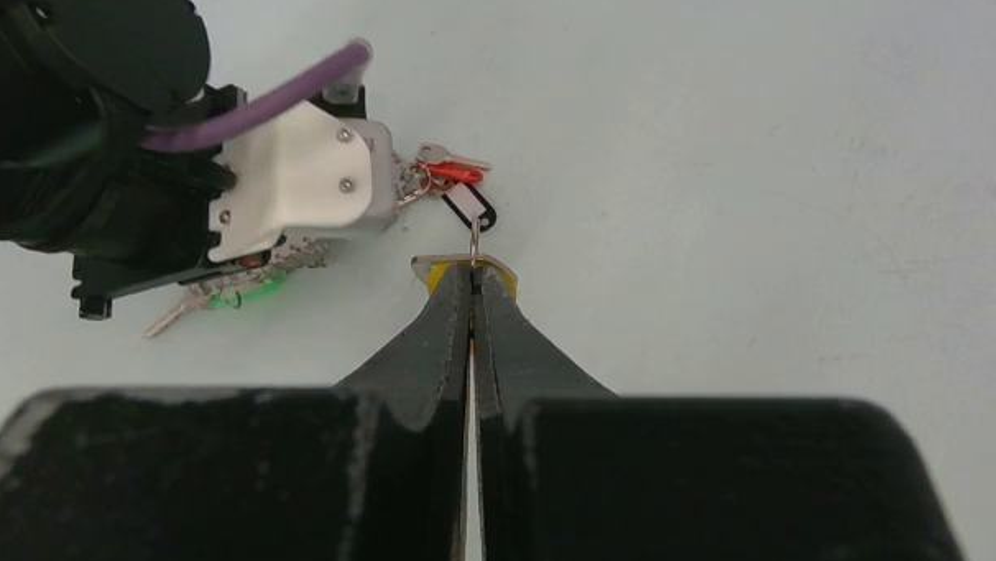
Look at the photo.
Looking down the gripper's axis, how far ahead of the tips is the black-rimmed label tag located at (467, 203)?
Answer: about 19.8 cm
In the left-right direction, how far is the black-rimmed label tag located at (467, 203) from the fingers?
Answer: left: 0.6 cm
